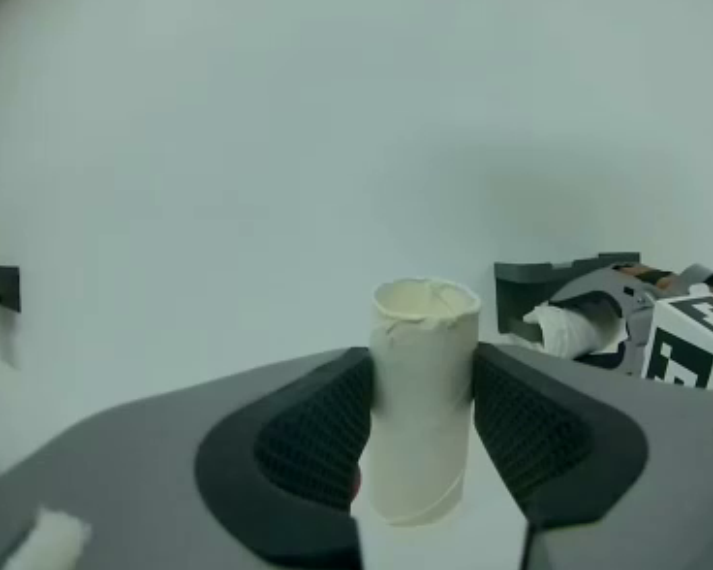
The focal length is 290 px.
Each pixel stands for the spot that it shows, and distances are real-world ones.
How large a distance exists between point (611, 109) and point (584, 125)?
0.071 metres

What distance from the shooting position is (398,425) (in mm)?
121

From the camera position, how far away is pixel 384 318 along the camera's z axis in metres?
0.109

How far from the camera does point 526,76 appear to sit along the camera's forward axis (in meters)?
0.308

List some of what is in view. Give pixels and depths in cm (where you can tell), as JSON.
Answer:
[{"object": "holder", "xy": [551, 282]}, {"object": "bare cardboard tube", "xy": [427, 390], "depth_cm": 11.2}]

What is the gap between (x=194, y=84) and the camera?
1.297 feet

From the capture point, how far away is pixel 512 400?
0.089 m

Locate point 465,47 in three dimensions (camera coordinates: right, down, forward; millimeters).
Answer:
(150, -347, 315)

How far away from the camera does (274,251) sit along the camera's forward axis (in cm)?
40.1

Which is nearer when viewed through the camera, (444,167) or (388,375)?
(388,375)

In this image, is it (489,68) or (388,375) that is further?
(489,68)

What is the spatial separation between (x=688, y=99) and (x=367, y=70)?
0.636 meters

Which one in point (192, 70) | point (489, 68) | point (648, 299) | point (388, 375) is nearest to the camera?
point (388, 375)

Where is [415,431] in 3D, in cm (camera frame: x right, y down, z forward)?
(2.2, 6.1, 12.0)

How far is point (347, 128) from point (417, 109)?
4.00 inches

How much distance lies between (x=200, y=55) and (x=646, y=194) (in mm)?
791

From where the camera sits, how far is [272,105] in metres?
0.376

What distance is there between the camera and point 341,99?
0.357 metres
